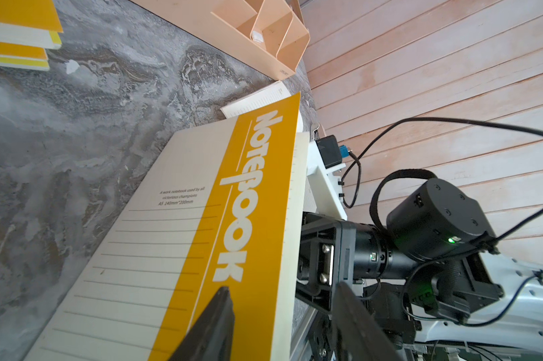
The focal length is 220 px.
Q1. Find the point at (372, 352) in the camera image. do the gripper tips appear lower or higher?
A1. Higher.

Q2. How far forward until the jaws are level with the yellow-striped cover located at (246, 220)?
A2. 39 millimeters.

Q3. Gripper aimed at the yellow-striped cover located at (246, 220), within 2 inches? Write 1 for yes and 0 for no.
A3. 1

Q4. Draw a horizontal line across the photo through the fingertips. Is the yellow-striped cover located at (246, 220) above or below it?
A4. Above.

